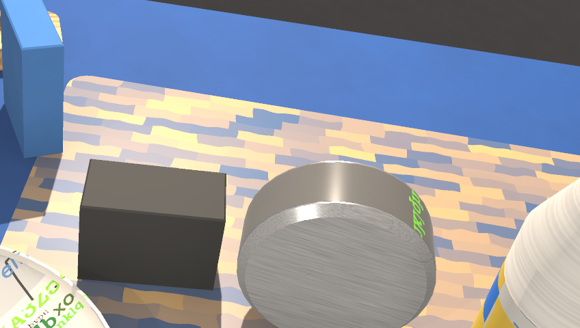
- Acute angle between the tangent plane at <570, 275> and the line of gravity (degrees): 23
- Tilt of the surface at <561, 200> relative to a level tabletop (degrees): 67
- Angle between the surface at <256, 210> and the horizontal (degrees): 66
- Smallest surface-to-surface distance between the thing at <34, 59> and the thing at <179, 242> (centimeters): 6
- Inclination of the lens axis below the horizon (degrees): 39
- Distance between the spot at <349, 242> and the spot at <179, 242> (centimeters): 8
